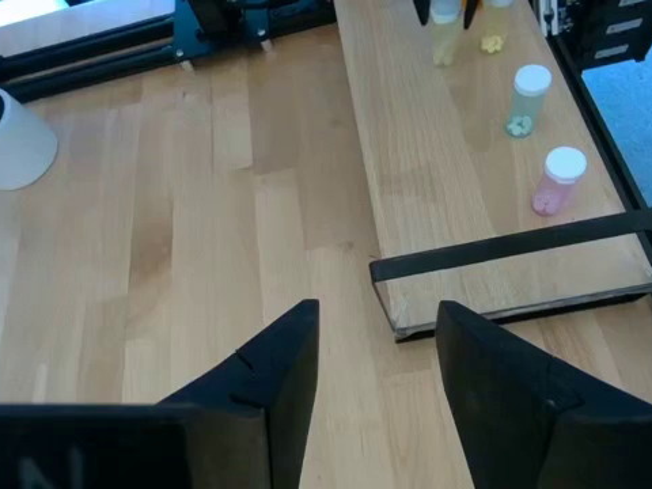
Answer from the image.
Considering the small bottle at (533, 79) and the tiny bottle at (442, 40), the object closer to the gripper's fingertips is the small bottle.
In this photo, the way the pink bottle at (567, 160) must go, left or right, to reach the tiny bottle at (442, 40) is left.
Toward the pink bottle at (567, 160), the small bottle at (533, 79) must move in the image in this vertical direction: down.
